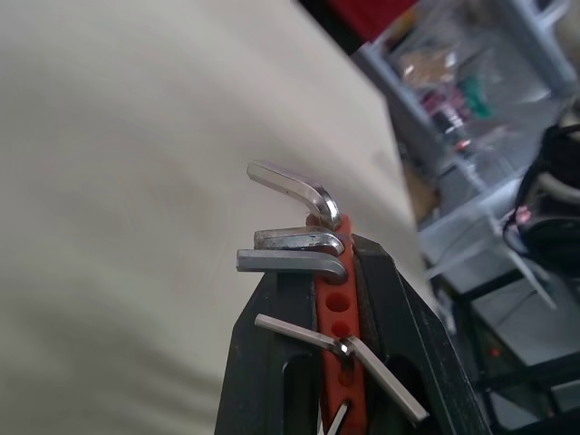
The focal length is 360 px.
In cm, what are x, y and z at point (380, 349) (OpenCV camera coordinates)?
(1.5, 2.2, 6.1)

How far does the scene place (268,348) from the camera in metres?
0.060

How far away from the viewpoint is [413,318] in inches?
2.56

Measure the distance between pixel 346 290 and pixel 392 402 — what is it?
0.022 metres

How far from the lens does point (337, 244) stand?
0.076 metres

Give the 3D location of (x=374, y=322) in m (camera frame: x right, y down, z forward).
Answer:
(0.015, 0.018, 0.065)

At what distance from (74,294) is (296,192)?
0.220 ft

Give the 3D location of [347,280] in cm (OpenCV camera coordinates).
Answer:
(1.2, 1.2, 7.4)

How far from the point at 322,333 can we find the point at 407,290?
0.019m

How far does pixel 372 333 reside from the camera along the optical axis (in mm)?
64

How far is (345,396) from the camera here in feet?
0.203

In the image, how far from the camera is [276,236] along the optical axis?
74 mm

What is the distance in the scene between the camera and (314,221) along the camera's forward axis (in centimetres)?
8.5

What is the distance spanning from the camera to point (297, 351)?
0.194ft

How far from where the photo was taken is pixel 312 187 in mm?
79

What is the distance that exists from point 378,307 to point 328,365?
0.014 metres

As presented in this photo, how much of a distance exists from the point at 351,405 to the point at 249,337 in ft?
0.069
